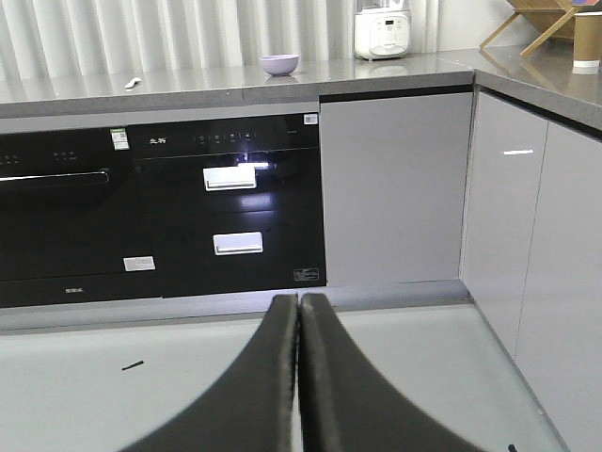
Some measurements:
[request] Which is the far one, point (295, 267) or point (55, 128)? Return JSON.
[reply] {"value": "point (295, 267)"}
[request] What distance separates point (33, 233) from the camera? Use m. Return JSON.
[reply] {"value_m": 1.53}
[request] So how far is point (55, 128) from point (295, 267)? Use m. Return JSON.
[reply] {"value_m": 0.87}
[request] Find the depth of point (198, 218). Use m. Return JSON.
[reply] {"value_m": 1.53}
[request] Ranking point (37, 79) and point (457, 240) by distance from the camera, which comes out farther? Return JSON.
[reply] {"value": "point (37, 79)"}
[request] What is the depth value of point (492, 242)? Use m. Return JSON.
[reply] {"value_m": 1.33}
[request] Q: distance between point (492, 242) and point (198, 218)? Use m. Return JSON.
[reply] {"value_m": 0.90}
